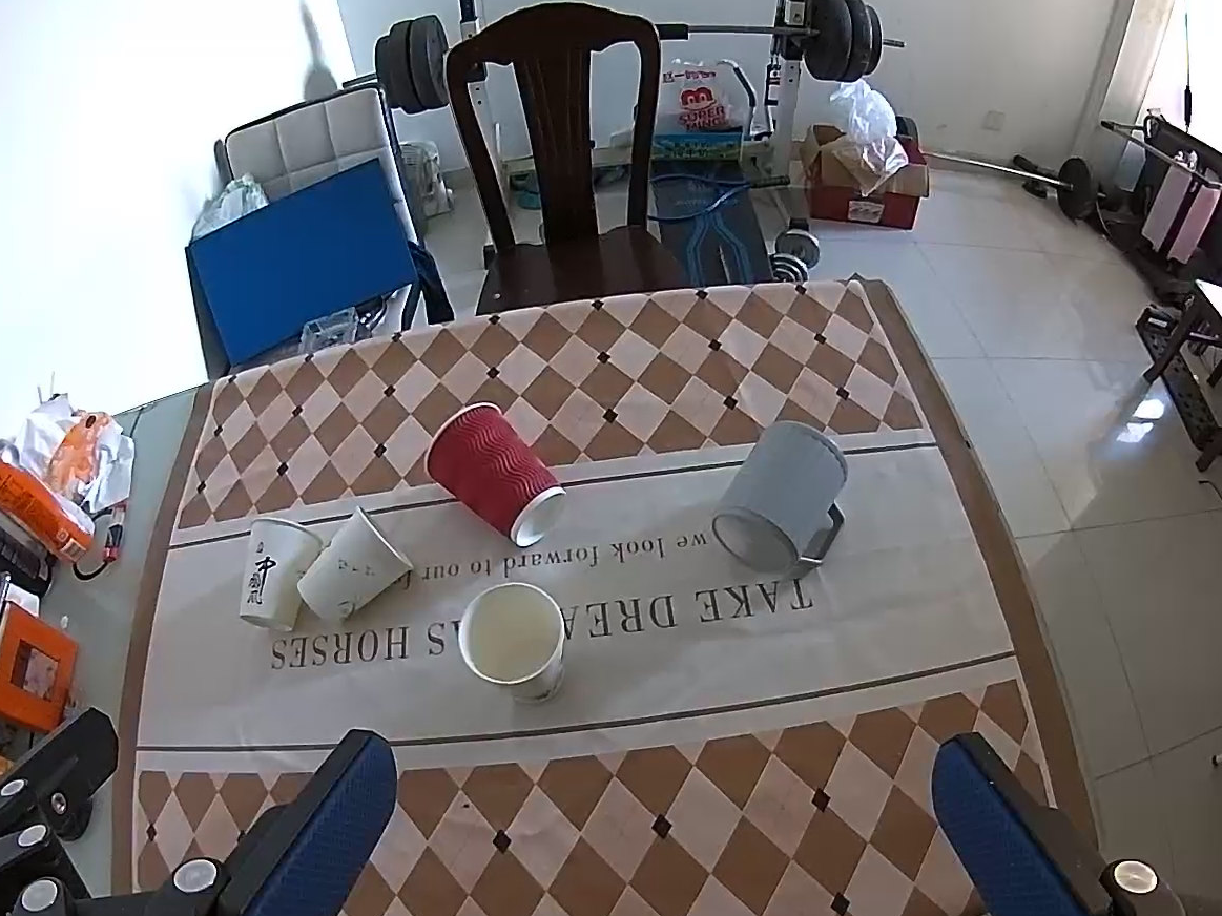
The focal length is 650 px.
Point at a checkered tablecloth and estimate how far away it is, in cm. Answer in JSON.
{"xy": [668, 806], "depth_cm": 47.2}
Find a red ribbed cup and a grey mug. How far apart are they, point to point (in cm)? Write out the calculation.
Red ribbed cup: at (497, 472), depth ≈ 53.8 cm
Grey mug: at (781, 496), depth ≈ 51.1 cm
Gap in the image plane ≈ 23.6 cm
Depth gap = 53.8 − 51.1 = 2.7 cm
Total distance = √(gap in the image plane² + depth gap²) = √(23.6² + 2.7²) = 23.8 cm
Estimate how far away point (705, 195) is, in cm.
182.1
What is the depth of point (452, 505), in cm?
60.7
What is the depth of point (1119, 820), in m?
1.059
